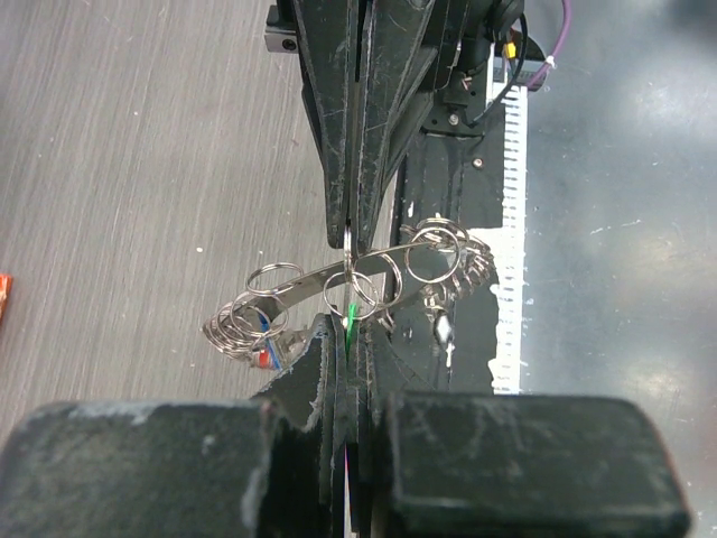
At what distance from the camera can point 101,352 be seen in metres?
0.419

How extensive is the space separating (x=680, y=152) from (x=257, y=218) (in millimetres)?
466

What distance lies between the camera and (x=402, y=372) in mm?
94

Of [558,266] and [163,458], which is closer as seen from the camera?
[163,458]

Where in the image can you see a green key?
(351, 314)

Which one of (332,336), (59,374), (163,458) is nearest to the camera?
(163,458)

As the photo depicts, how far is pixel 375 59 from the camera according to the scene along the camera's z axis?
5.00 inches

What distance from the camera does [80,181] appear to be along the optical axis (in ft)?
1.496

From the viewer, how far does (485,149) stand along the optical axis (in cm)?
47.3

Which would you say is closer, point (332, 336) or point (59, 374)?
point (332, 336)

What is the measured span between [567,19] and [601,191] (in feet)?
0.652

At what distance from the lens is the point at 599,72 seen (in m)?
0.498

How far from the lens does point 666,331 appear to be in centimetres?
43.7

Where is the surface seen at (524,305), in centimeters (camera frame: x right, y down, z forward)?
(16.5, 3.4, 43.9)

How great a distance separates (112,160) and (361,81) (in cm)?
42.6

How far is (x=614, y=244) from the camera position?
1.494 feet

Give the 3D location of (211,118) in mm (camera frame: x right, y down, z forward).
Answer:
(-161, -166, 475)

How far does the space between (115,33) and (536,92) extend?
18.93 inches
